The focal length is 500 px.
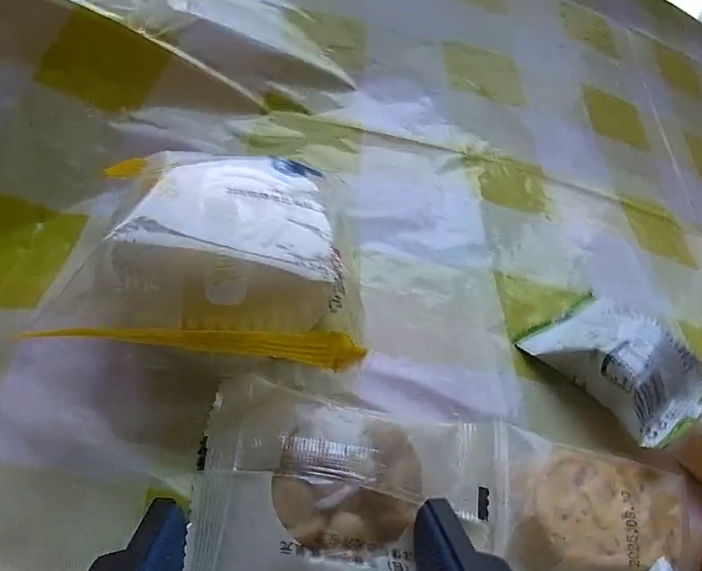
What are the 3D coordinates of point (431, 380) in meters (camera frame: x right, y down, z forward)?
(0.027, 0.031, 0.162)

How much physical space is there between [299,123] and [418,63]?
113mm

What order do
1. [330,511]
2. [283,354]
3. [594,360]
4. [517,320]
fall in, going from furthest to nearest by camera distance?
[517,320] → [594,360] → [283,354] → [330,511]

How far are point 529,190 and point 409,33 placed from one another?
0.15m

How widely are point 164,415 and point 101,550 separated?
4.3cm

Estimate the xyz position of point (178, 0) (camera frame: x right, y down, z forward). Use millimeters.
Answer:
(-90, -167, 242)

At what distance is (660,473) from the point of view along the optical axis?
14.0 centimetres

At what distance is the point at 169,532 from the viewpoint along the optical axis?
0.09 m

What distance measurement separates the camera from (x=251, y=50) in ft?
0.86

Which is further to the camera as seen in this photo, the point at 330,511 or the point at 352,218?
the point at 352,218

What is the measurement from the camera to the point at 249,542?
0.10 metres

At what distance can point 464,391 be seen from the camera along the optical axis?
162mm

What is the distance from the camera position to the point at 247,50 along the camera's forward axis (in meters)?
0.26

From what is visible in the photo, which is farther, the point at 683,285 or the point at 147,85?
the point at 683,285

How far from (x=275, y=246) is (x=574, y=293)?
0.15m

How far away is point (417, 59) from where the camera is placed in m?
0.32

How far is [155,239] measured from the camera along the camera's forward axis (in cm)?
12.3

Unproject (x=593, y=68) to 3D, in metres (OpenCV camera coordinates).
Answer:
(0.202, -0.188, 0.358)

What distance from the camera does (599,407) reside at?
16.8 centimetres

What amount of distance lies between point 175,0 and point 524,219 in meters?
0.22

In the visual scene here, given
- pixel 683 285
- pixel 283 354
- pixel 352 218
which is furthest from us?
pixel 683 285

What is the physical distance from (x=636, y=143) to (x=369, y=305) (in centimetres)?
28.6

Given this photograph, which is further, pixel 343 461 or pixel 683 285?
pixel 683 285
